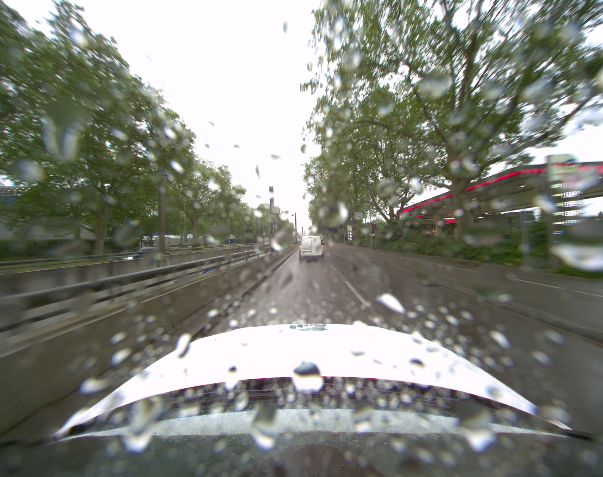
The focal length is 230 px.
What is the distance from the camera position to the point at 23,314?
8.17 meters

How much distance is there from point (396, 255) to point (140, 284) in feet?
55.5

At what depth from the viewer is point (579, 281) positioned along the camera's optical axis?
6518mm

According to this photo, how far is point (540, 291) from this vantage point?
5460 mm

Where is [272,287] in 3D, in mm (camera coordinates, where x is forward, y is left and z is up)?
(7266, 922, -1522)

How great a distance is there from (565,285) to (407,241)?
1516cm

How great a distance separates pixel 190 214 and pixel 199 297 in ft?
193

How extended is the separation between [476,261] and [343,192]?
37.1 meters

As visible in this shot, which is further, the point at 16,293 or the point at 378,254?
the point at 378,254

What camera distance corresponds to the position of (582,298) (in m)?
4.70

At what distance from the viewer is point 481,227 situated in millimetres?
27153

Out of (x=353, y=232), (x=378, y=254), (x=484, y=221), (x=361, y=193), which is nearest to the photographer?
(x=378, y=254)

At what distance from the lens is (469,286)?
6402 millimetres

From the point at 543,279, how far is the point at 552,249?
3.26 metres

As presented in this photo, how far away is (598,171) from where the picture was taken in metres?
14.6

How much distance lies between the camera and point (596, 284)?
576 cm

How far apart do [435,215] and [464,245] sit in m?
32.2

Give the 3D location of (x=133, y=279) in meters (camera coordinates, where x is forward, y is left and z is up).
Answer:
(13.18, 9.56, -2.26)

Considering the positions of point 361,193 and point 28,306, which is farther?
point 361,193

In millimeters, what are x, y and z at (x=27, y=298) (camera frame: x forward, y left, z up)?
(8335, 9736, -2107)

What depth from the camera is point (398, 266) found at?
1108cm

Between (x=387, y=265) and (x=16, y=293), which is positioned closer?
(x=16, y=293)

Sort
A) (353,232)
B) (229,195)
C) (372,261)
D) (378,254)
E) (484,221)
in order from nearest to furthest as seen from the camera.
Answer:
(372,261) → (378,254) → (484,221) → (229,195) → (353,232)
